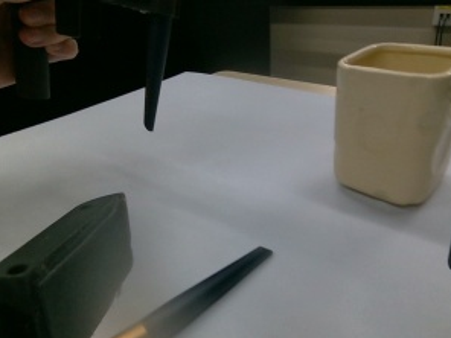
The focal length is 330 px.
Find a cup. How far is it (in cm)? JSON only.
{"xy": [395, 122], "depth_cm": 23.0}
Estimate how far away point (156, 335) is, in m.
0.18
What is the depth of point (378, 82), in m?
0.23
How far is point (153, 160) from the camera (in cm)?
37.6
